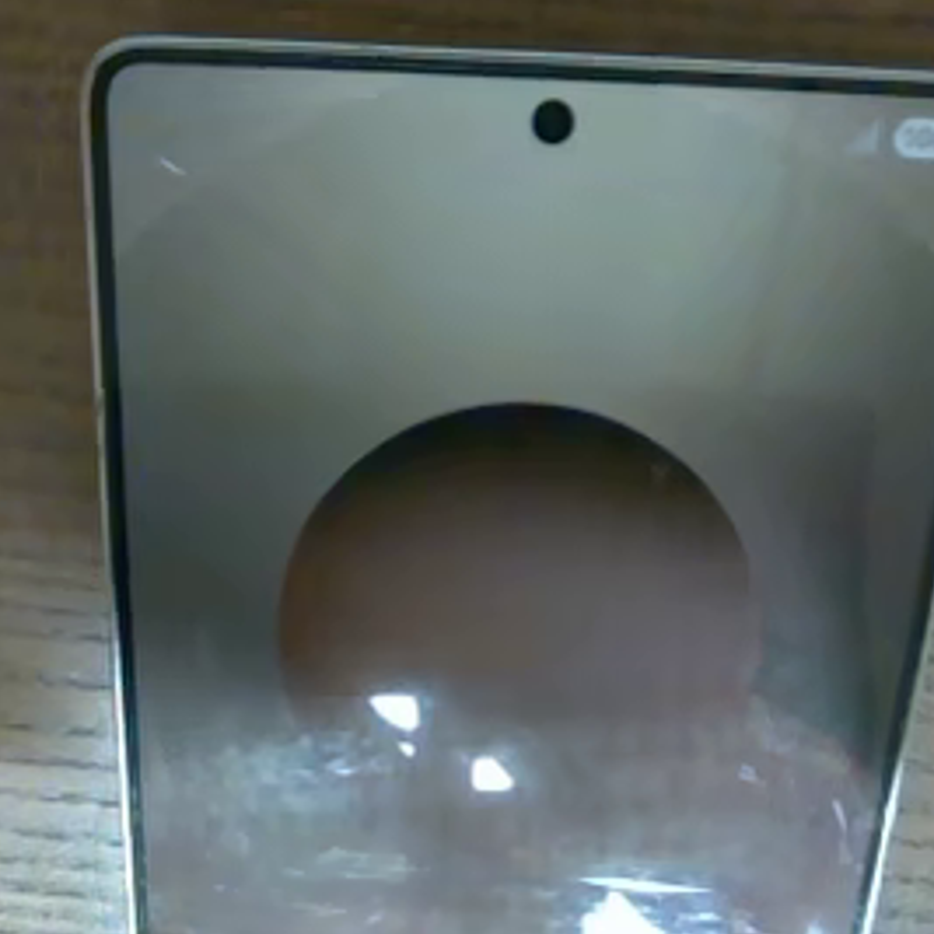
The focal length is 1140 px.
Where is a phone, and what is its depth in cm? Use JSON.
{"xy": [547, 306], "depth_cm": 9.9}
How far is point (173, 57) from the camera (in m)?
0.092
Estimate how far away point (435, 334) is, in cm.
10.0
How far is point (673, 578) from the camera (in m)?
0.108
